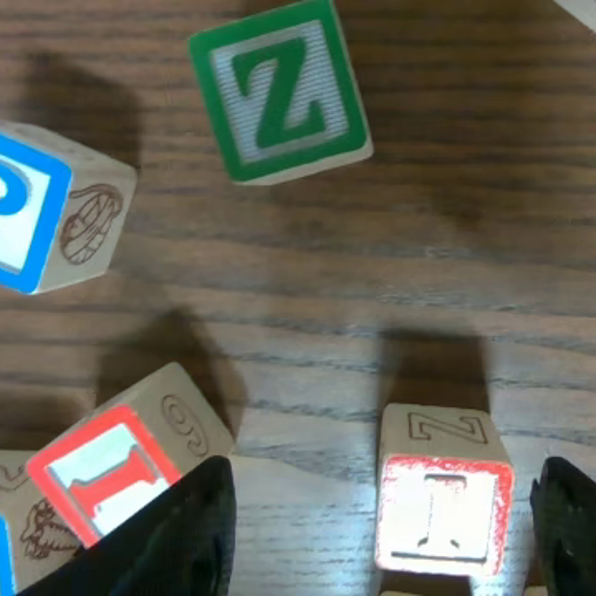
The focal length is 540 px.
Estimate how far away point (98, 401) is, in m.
0.150
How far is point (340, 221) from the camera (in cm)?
14.0
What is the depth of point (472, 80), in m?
0.132
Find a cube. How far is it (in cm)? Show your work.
Location: (273, 72)
Opposite edges: (210, 115), (353, 74)
Apparent size = √((353 - 210)² + (115 - 74)²) = 149 px
Physical size ≈ 2.9 cm
Depth = focal length · physical size / apparent size = 540 · 2.9 / 149 = 10.5 cm
